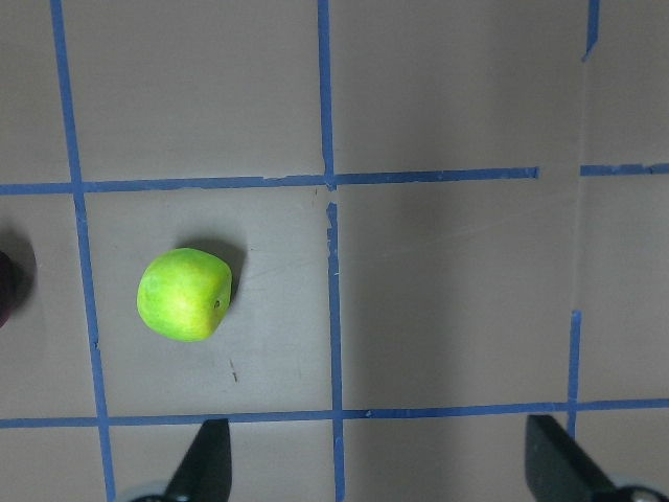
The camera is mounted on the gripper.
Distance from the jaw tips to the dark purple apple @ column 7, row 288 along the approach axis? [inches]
Approx. 11.2 in.
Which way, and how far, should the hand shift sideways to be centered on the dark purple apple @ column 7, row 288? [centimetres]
31.9 cm left.
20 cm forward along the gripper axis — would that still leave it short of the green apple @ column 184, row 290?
Yes.
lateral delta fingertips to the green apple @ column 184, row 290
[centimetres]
14.1 cm left.
